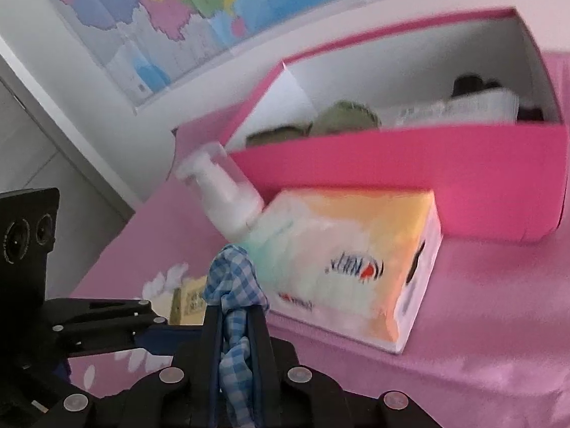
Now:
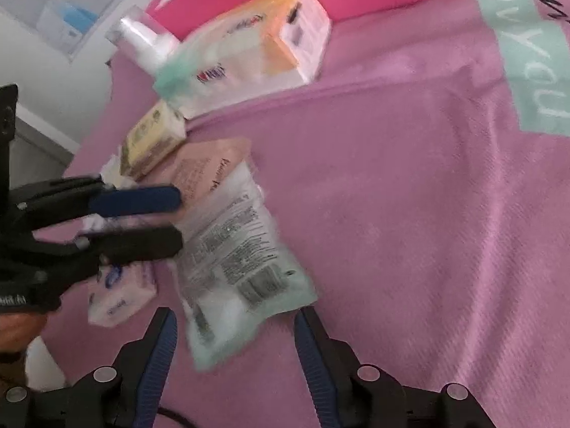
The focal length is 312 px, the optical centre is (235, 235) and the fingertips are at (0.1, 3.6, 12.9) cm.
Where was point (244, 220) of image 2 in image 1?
out of view
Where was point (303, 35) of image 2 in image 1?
[414, 290]
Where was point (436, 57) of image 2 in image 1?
[537, 375]
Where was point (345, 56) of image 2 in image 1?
[447, 316]
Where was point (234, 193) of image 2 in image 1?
out of view
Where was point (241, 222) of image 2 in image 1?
out of view
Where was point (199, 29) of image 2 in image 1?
[290, 198]
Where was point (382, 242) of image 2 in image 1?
out of view
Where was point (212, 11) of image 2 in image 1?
[311, 178]
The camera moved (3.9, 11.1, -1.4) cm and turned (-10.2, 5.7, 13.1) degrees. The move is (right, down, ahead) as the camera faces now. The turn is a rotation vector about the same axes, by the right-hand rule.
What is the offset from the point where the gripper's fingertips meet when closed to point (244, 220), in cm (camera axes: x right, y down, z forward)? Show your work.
Same point in image 1: out of view, so can't triangulate
Depth: about 15.5 cm
Right of the camera = (x - centre x) * depth / focal length = (244 - 235) * 15.5 / 312 = 0.4 cm
Down from the camera = (y - centre y) * depth / focal length = (220 - 235) * 15.5 / 312 = -0.7 cm
From the fingertips = (right, down, depth) - fingertips = (0.4, -0.7, 15.5) - (0.1, 3.6, 12.9) = (0.3, -4.3, 2.6) cm
Between the fingers? no
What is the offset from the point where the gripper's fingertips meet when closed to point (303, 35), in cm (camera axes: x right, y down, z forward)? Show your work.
Same point in image 1: (414, 290)
Lens distortion: too large to triangulate
Depth: about 17.1 cm
Right of the camera: about 4.4 cm
Down from the camera: about -13.2 cm
From the fingertips = (right, down, depth) - fingertips = (4.4, -13.2, 17.1) - (0.1, 3.6, 12.9) = (4.3, -16.8, 4.2) cm
Between the fingers? no
